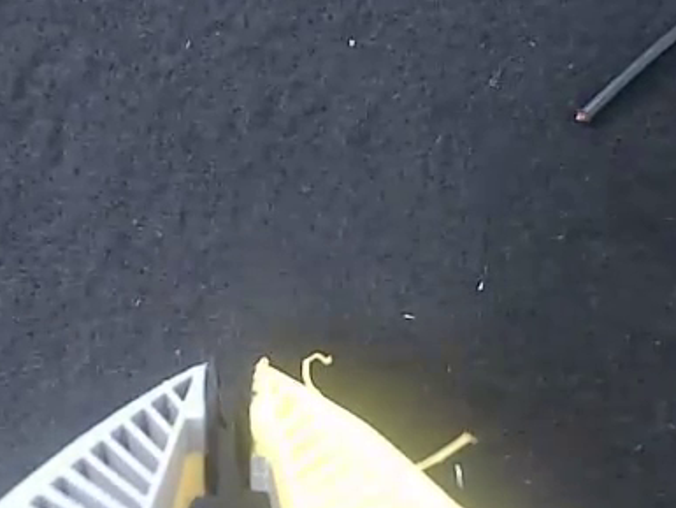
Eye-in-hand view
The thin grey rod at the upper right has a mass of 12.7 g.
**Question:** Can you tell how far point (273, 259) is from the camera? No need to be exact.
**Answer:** 6 inches.

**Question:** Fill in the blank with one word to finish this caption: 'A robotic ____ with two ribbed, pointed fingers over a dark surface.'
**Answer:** Gripper

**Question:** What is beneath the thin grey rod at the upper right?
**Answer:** A dark, textured surface

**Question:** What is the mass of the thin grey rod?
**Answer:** 12.7 g

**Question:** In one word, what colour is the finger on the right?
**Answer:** Yellow

